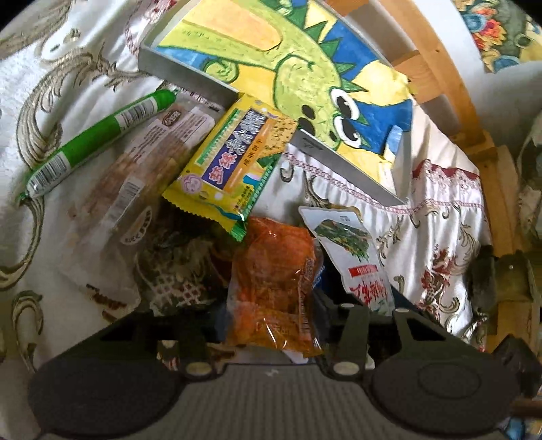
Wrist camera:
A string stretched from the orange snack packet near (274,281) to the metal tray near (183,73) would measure 18.0 cm.
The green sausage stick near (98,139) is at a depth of 13.0 cm.
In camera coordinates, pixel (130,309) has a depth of 13.6 cm.
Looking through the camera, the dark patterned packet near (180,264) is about 16.4 cm away.
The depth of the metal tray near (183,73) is 16.7 cm.
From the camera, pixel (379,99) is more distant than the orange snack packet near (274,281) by 19.3 cm.
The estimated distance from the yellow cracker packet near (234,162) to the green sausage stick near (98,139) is 9.8 cm.
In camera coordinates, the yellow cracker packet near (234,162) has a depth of 16.4 cm.
